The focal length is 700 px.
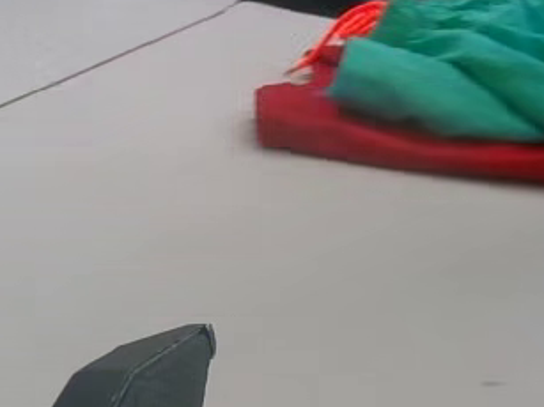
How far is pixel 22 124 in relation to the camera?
1.280 feet

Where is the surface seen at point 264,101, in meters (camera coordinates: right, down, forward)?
(-0.003, -0.057, 0.404)

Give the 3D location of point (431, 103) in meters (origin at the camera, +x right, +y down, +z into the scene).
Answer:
(0.092, -0.058, 0.401)

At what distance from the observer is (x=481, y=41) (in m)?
0.418

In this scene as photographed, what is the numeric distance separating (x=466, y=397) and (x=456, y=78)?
249mm

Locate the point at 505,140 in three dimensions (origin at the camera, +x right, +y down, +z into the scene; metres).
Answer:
(0.137, -0.038, 0.399)

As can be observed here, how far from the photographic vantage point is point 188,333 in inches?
3.75

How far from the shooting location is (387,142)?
0.384 metres

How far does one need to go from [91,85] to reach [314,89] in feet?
0.460

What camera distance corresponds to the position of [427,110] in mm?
401

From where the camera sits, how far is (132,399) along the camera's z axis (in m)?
0.073

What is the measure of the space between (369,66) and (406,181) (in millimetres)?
74

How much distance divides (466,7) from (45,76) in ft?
0.915

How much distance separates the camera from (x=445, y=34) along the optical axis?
42.9 centimetres

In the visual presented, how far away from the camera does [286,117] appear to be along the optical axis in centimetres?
39.2

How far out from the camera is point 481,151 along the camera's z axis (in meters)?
0.386
